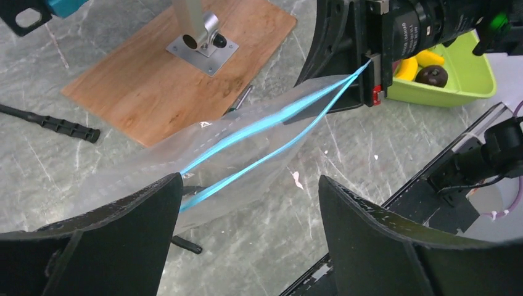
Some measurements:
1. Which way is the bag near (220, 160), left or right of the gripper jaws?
From what I can see, left.
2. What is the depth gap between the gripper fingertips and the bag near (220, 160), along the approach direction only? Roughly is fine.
0.18 meters forward.
